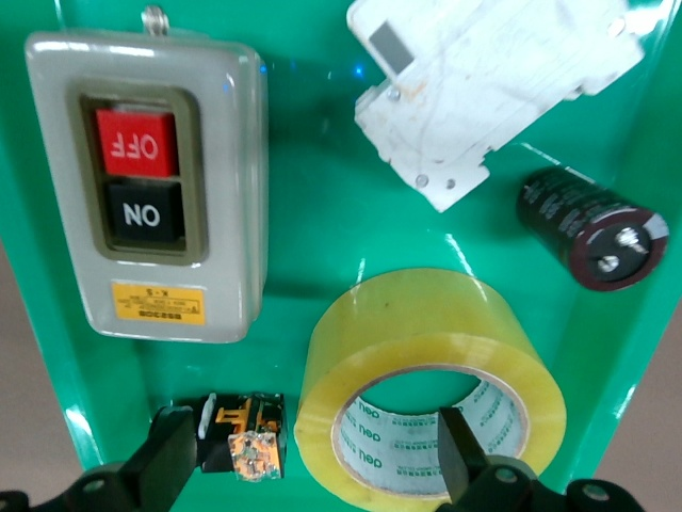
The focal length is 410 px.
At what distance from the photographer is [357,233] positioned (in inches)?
7.16

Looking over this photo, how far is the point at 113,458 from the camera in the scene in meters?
0.21

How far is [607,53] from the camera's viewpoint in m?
0.12

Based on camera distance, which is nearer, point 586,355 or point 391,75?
point 391,75

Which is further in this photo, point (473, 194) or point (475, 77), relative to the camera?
point (473, 194)

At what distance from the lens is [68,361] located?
17.8cm

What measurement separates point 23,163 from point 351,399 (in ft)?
0.48

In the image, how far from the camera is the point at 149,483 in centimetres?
11.6

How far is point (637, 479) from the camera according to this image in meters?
0.25

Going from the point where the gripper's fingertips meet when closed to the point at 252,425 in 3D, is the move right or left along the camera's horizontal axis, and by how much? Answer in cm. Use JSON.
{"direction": "left", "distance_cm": 3.7}

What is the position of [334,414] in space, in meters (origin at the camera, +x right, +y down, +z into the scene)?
(-0.004, 0.063, 0.168)

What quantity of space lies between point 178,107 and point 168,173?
0.061ft

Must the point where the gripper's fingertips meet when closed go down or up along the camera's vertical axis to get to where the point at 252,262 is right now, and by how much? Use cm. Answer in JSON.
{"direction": "up", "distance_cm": 6.1}

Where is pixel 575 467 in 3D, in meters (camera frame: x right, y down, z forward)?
(0.118, 0.105, 0.208)

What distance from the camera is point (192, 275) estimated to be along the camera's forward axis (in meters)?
0.14

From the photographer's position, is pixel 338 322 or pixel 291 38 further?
pixel 338 322

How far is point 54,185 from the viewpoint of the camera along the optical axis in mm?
121

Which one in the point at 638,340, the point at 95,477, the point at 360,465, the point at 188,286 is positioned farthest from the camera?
the point at 360,465

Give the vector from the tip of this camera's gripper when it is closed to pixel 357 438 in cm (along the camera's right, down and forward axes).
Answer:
(1.7, 2.6, 3.9)

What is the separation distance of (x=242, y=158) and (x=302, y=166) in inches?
1.79

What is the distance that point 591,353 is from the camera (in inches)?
7.45

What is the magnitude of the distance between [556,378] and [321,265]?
0.441ft

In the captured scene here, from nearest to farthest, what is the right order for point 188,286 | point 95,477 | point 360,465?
point 95,477, point 188,286, point 360,465

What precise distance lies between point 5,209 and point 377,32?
0.14 meters

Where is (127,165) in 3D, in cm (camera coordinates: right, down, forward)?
(-6.2, -2.7, 11.7)

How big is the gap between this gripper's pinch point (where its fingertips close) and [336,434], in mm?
17
